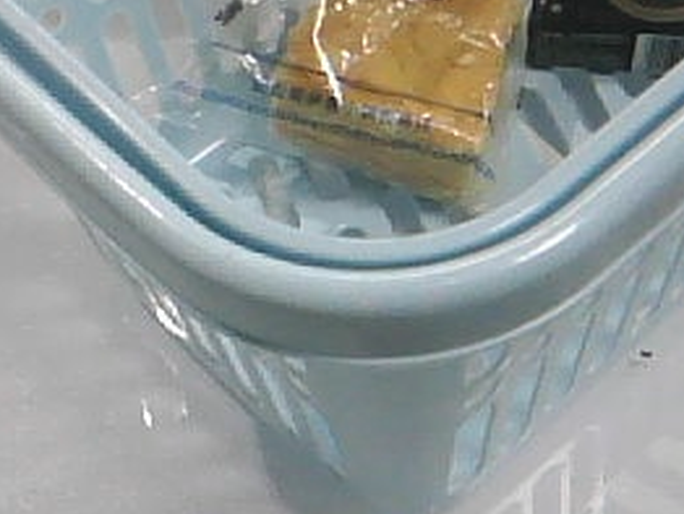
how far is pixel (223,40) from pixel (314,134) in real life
4.6 centimeters.
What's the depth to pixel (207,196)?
23.4 centimeters.
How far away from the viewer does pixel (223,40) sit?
44.4 centimeters.
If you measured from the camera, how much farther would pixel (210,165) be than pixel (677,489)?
8.3 centimeters.
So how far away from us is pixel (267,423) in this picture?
40.6 centimeters.
